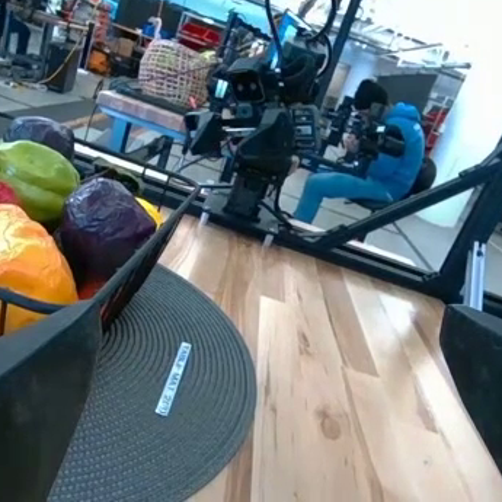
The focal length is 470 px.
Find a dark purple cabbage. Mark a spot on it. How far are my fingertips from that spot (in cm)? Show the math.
Where the fingertips would meet: at (282, 326), depth: about 11.0 cm
Dark purple cabbage: at (47, 131), depth: about 40.4 cm
Ahead = object depth - fingertip depth = 40.4 - 11.0 = 29.4 cm
Right of the fingertips: about -17.5 cm
Down from the fingertips: about -11.6 cm
Total distance = sqrt(ahead^2 + right^2 + down^2) = sqrt(29.4^2 + (-17.5)^2 + (-11.6)^2) = 36.1 cm
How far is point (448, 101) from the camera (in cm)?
456.8
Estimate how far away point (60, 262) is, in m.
0.225
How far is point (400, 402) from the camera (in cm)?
45.2
